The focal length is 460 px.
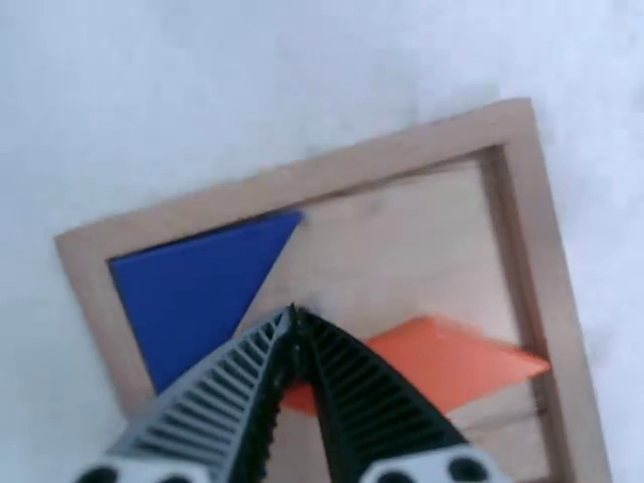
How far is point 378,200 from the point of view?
0.11 metres

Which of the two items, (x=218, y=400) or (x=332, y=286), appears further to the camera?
(x=332, y=286)

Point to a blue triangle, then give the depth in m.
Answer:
(191, 287), 0.109 m

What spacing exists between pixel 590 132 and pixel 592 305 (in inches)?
1.76

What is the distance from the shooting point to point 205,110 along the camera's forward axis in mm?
100

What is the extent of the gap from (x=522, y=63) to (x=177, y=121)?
3.05 inches

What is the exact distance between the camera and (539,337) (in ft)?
0.39

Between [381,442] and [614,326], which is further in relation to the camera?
[614,326]

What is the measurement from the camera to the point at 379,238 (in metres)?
0.11

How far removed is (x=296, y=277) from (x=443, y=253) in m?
0.04

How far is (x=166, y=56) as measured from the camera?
0.10 meters

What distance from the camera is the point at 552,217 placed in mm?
109

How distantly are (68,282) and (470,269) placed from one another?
0.10 meters

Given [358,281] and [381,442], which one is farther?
[358,281]

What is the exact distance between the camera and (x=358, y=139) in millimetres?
105

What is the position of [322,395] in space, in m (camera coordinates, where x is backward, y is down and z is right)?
(-0.098, 0.034, 0.002)

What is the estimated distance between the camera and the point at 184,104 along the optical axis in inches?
3.91

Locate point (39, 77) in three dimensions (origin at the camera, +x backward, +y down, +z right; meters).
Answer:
(-0.095, -0.033, -0.056)
